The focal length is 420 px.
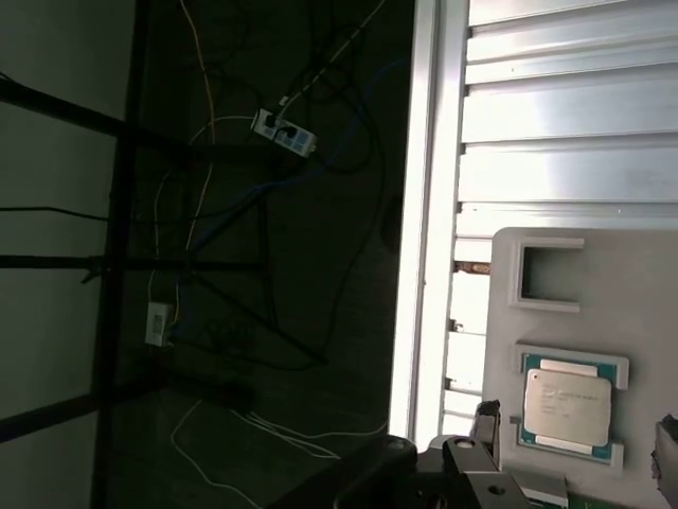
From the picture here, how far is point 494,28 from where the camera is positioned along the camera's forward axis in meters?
0.252

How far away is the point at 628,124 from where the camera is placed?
0.715ft

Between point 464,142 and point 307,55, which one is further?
point 307,55

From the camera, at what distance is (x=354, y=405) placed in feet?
3.524

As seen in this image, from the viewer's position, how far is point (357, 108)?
1.085m

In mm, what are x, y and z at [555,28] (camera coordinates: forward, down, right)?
(236, -133, 124)

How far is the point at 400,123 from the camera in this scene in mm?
1033

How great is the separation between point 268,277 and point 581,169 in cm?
104.0

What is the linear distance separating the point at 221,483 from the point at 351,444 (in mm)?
483

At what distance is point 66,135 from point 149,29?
0.522m

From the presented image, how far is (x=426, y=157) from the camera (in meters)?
0.262

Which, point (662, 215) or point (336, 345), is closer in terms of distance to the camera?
point (662, 215)

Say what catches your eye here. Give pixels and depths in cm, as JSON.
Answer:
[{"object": "cpu", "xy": [566, 410], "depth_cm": 21.3}]

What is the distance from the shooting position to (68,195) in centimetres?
125.9

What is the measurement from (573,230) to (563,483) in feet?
0.435

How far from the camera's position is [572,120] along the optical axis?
9.11 inches

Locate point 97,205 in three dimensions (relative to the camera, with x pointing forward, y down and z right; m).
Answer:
(1.351, -0.186, -0.775)

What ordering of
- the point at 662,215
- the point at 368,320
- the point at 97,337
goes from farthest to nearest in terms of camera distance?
the point at 97,337 → the point at 368,320 → the point at 662,215
